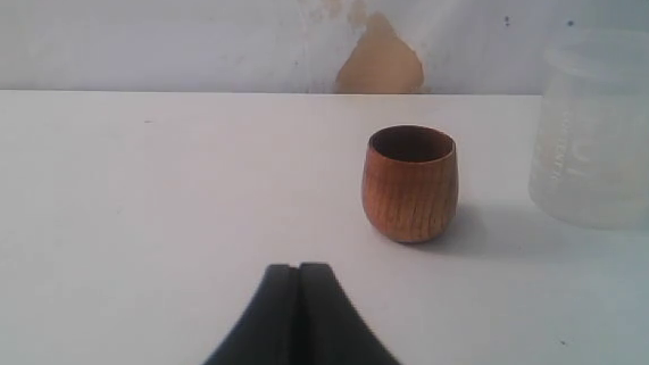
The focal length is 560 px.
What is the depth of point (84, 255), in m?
0.450
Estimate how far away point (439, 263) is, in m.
0.428
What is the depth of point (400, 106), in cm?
69.6
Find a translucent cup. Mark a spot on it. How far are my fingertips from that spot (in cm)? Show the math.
Where the fingertips would meet: pixel (295, 294), depth ≈ 12.0 cm
Translucent cup: pixel (597, 137), depth ≈ 43.5 cm
Ahead = object depth − fingertip depth = 43.5 − 12.0 = 31.5 cm
Right of the fingertips ≈ 23.6 cm
Down from the fingertips ≈ -3.9 cm
Total distance = √(ahead² + right² + down²) = √(31.5² + 23.6² + (-3.9)²) = 39.6 cm
